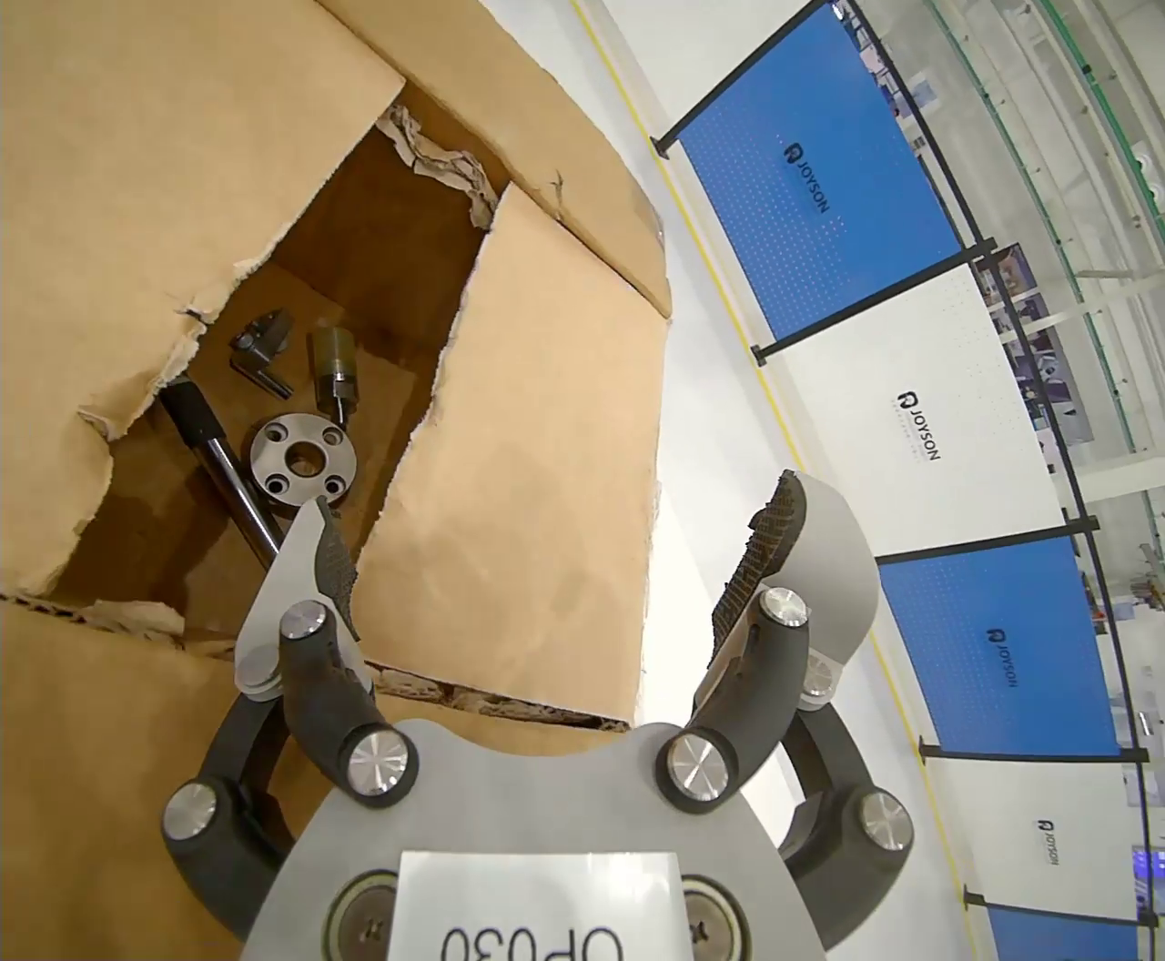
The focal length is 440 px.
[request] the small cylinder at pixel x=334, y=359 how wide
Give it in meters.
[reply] 0.026 m
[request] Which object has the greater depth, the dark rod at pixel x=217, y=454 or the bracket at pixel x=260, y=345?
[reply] The bracket
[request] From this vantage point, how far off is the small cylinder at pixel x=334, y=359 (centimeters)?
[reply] 27.6 cm
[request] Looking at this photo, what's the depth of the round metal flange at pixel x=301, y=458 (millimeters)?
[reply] 258 mm
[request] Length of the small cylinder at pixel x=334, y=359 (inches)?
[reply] 2.6 in
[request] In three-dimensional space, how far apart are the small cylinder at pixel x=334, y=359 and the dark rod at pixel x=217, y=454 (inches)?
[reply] 3.6 in
